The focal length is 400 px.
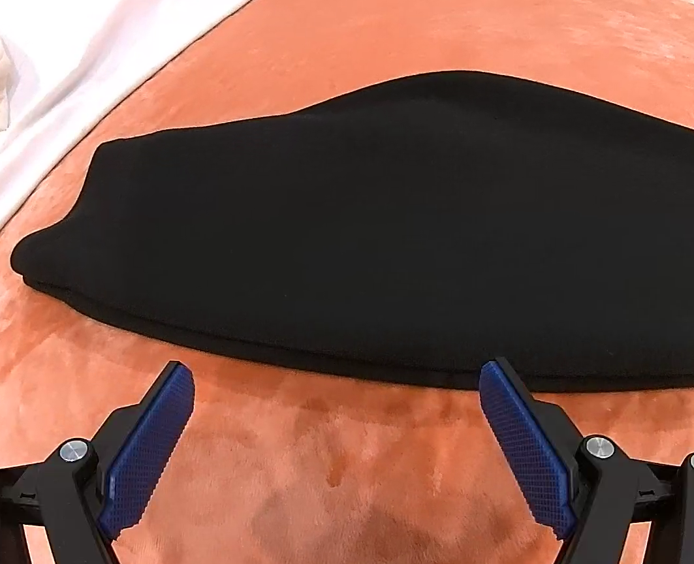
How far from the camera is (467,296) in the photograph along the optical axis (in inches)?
5.98

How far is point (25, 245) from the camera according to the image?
0.203 m

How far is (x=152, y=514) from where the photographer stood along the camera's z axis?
0.407ft

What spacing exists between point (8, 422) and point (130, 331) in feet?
0.323

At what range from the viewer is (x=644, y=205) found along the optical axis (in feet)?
0.521

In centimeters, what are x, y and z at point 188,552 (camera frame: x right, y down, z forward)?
(-5.6, 9.9, 11.4)

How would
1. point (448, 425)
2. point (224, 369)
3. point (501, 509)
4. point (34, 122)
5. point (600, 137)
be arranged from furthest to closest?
point (34, 122) → point (600, 137) → point (224, 369) → point (448, 425) → point (501, 509)

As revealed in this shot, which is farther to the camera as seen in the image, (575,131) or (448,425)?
(575,131)

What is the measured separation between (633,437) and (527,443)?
0.075 meters

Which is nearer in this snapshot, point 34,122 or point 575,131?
point 575,131

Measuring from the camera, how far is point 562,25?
0.347 m

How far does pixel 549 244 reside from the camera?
0.159 m

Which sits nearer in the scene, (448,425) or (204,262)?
(448,425)

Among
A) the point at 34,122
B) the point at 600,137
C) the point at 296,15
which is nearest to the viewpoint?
the point at 600,137

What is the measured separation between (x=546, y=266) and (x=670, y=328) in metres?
0.061

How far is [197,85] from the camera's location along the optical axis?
1.251ft

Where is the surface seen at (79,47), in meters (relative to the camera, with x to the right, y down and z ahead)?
(-0.356, -0.305, 0.381)

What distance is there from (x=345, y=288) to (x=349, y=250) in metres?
0.020

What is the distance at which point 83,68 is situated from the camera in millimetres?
390

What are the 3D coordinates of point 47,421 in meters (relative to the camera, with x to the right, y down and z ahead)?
(-0.150, 0.074, 0.155)

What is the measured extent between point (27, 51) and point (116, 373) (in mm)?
489

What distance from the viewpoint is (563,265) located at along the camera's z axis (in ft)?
0.494
